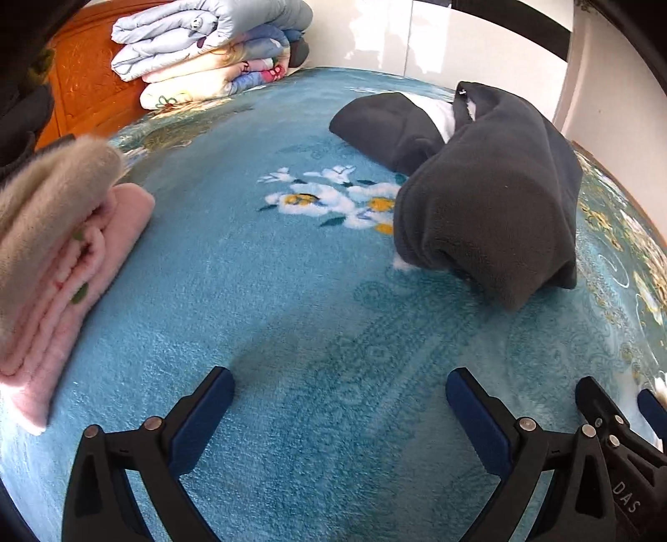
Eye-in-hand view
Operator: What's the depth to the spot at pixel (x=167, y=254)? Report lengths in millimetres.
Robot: 151 millimetres
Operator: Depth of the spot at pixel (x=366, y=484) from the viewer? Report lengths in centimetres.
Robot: 7.8 centimetres
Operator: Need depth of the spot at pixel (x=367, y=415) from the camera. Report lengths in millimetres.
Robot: 97 millimetres
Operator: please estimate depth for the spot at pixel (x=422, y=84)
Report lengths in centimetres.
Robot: 75.6 centimetres
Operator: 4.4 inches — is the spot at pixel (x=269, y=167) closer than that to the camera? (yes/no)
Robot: no
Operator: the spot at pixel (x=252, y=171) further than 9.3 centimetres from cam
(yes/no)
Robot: yes
